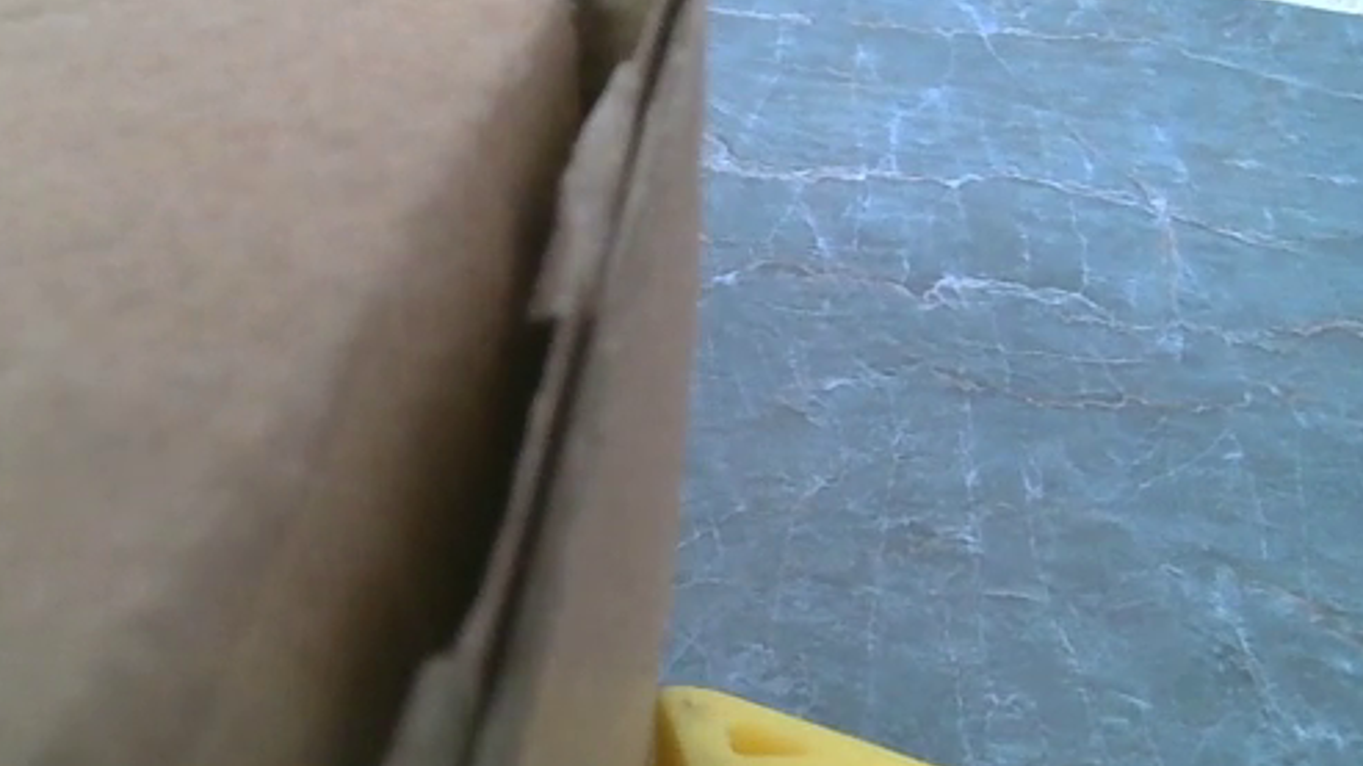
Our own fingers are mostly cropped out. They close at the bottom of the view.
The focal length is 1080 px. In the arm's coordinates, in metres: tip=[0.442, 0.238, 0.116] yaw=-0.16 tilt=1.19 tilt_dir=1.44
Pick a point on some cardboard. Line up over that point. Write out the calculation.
Cardboard: pixel (172, 330)
Where the gripper would land: (546, 740)
Error right in the image: about -0.018 m
Error up in the image: about 0.003 m
Image right, in the arm's axes = (cos(yaw), sin(yaw)) = (cos(-0.16), sin(-0.16)) = (0.987, -0.159)
Image up, in the arm's axes = (-sin(yaw), cos(yaw)) = (0.159, 0.987)
Move = error right * image right + error up * image up = -0.018 * (0.987, -0.159) + 0.003 * (0.159, 0.987) = (-0.017, 0.006) m
New position = tip + move = (0.442, 0.238) + (-0.017, 0.006) = (0.425, 0.244) m
Length of the move = sqrt((-0.017)^2 + 0.006^2) = 0.018 m
Already lined up (within 0.02 m)? 0.018 < 0.02, so yes
